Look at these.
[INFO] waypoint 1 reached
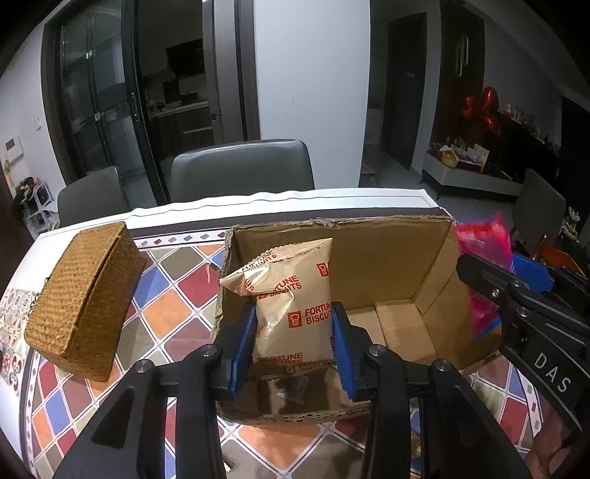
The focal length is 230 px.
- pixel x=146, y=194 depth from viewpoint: 139.3 centimeters
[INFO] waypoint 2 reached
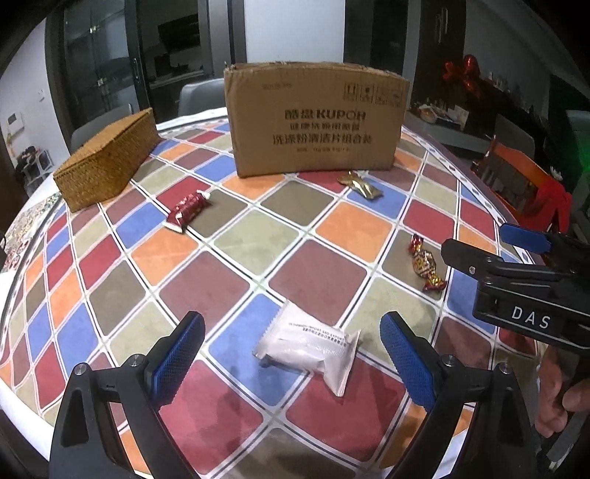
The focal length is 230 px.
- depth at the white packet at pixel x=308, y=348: 13.6 centimeters
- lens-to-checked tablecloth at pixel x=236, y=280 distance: 19.7 centimeters
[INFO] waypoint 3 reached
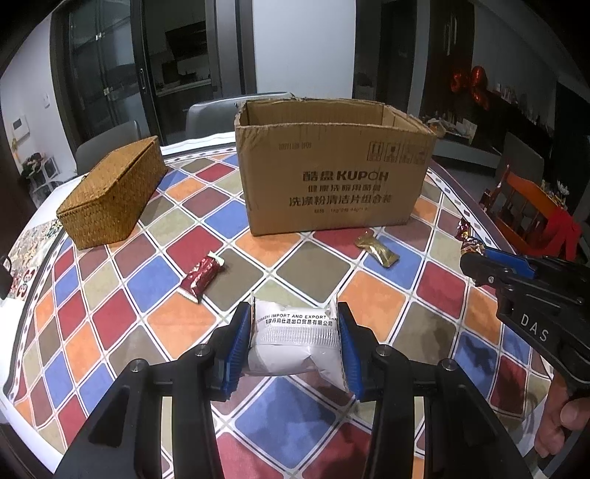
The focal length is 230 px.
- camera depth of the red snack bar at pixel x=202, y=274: 24.3 centimeters
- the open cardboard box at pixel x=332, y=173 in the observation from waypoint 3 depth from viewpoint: 23.9 centimeters
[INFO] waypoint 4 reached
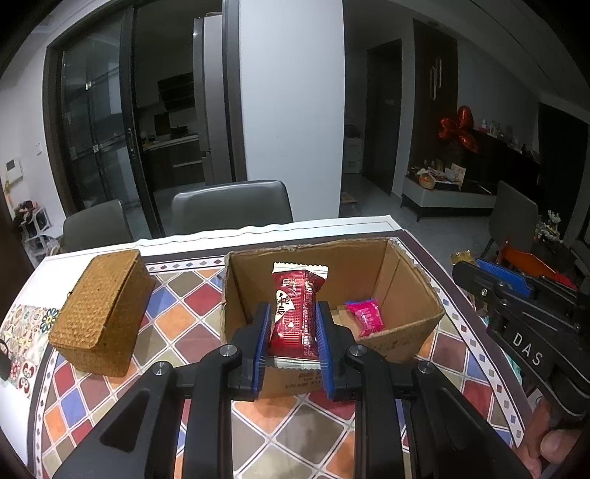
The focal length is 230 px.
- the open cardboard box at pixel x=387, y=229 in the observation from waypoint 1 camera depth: 19.8 centimeters
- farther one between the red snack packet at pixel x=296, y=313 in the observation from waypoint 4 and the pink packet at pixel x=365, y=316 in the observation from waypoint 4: the pink packet
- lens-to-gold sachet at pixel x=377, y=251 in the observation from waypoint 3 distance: 27.2 centimeters
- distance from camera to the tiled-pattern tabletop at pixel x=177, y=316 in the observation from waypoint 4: 38.5 centimeters
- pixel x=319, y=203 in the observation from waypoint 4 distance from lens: 148.2 centimeters
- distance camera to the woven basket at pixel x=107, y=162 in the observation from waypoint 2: 25.9 centimeters
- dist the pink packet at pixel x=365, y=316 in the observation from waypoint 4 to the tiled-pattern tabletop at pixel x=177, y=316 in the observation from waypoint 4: 34.0 centimeters
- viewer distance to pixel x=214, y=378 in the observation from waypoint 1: 6.5 centimeters
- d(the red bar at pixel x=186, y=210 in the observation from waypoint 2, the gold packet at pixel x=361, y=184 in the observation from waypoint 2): 21.8 centimeters
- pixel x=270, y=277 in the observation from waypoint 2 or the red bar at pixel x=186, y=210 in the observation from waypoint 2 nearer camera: pixel x=270, y=277 in the observation from waypoint 2
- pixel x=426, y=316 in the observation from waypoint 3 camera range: 21.7 centimeters
